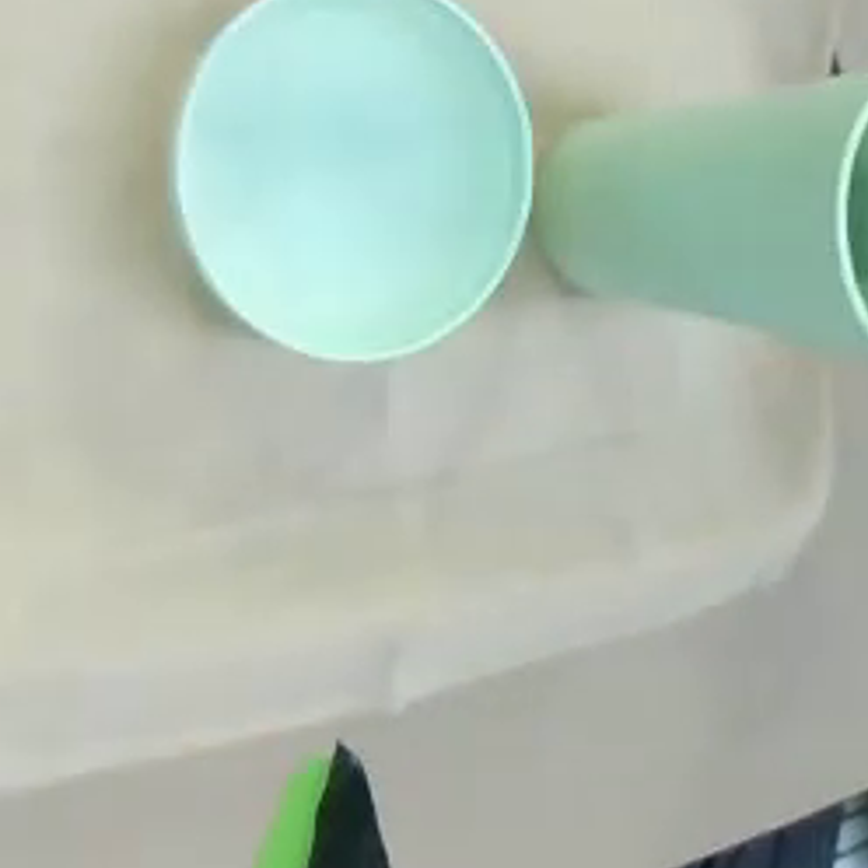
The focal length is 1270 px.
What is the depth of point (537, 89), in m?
0.484
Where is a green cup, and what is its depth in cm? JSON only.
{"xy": [841, 215], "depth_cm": 34.7}
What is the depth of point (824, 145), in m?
0.358
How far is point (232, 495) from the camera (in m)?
0.412
